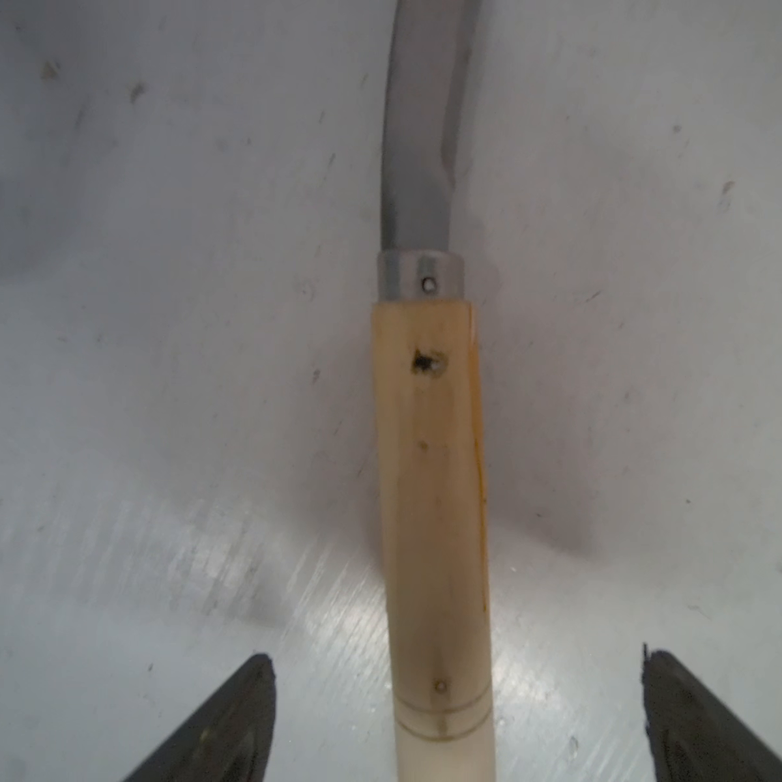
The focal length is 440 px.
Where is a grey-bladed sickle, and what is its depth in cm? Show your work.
Pixel: (432, 34)
Edge pixels: (384, 119), (458, 128)
Apparent size = √((458 - 384)² + (128 - 119)²) = 75 px
True size ≈ 1.5 cm
Depth = focal length · true size / apparent size = 440 · 1.5 / 75 = 8.8 cm
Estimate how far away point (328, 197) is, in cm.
9.3
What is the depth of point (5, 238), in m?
0.087
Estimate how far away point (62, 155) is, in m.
0.086
